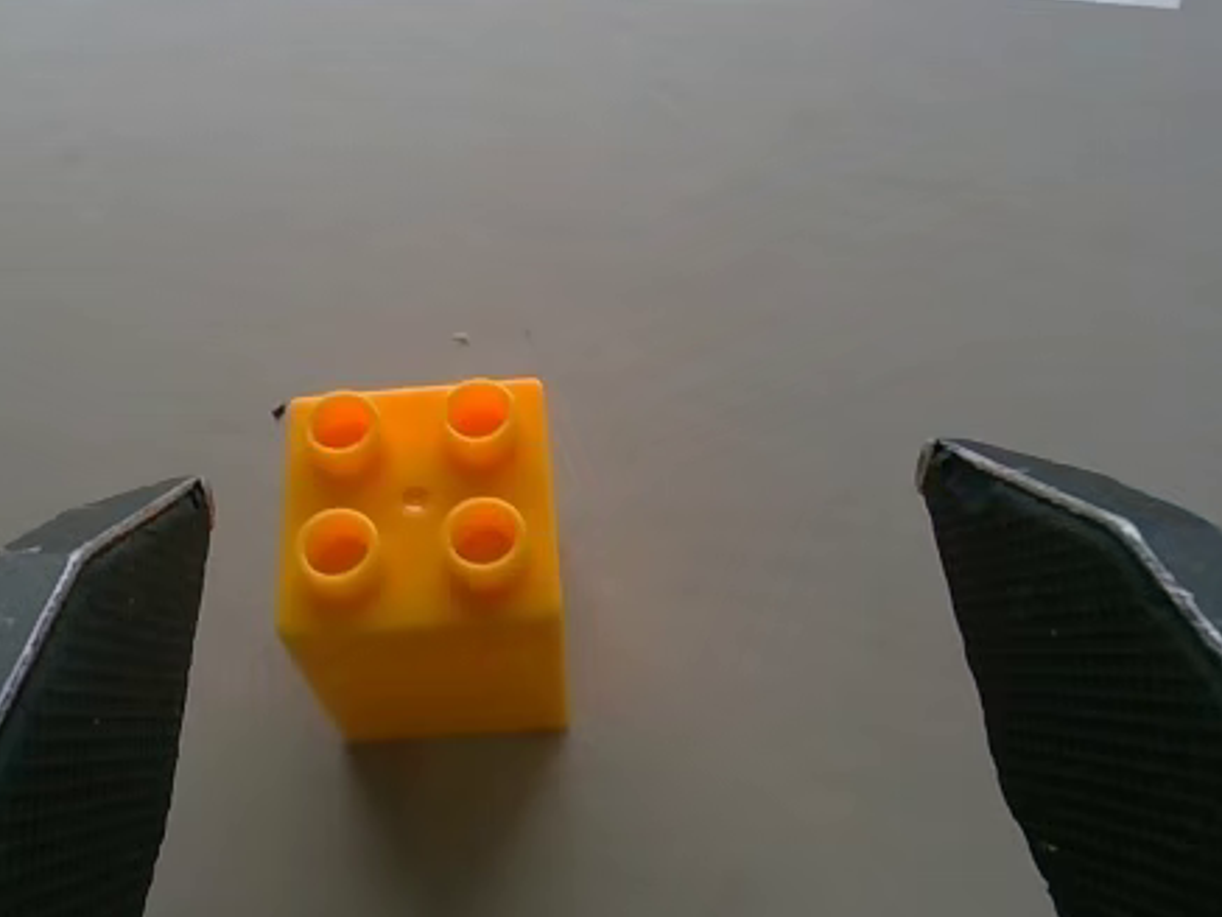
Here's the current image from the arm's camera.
Input: Roughly how long would you say the yellow cube at (420, 557) is? (in inches) Format: JSON
Output: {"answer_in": 1.9}
Input: Could you tell me the width of the yellow cube at (420, 557)? (in inches) Format: JSON
Output: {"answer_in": 1.2}
